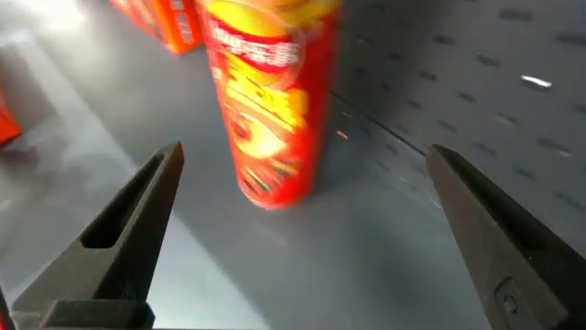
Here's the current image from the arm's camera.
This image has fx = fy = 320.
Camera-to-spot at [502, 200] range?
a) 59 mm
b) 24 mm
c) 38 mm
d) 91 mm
d)
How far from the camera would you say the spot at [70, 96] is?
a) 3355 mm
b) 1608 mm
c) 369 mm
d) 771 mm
c)
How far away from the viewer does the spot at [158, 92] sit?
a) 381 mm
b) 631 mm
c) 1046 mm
a)
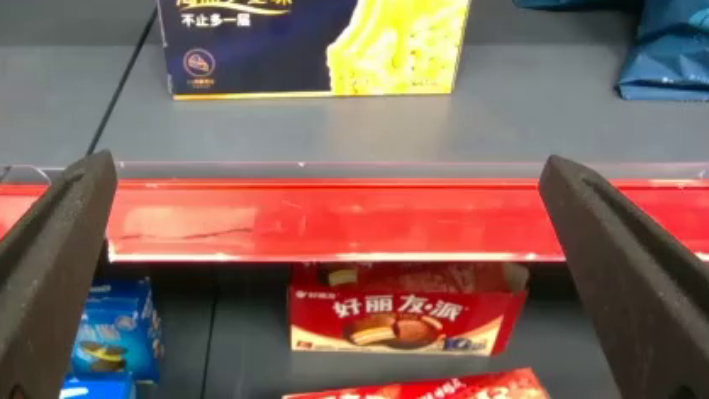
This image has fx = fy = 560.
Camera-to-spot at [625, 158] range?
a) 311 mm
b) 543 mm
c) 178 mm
a)
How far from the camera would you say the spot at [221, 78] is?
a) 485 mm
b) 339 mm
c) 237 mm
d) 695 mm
b)
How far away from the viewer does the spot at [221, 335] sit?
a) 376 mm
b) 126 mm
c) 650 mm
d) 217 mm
c)
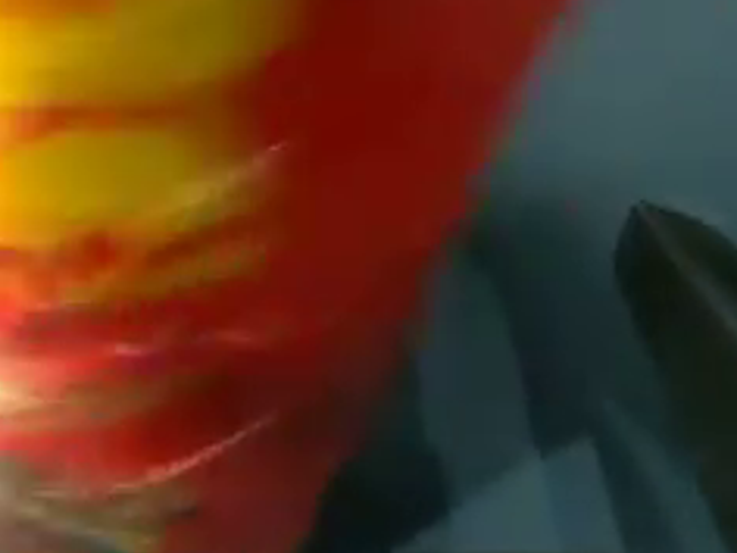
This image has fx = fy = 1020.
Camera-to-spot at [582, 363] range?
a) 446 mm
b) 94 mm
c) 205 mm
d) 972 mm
c)
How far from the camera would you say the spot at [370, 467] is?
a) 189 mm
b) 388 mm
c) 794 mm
a)
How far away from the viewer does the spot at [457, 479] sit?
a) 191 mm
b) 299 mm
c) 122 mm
a)
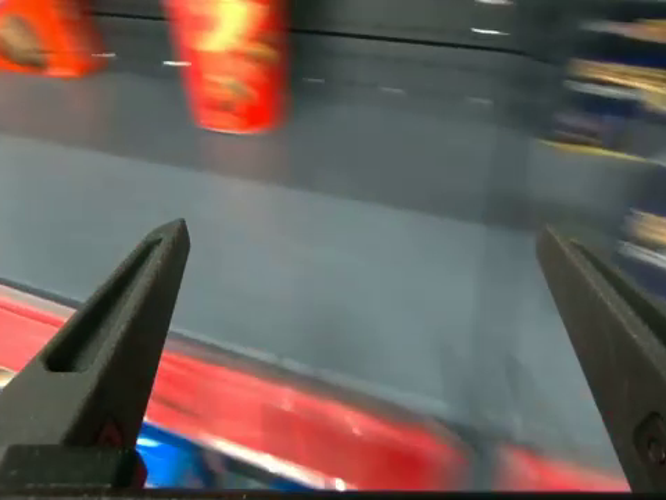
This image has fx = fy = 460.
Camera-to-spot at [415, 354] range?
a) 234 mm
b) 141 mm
a)
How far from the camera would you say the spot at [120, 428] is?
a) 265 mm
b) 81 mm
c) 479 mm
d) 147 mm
b)
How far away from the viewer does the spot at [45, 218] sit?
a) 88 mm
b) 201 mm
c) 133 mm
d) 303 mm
d)
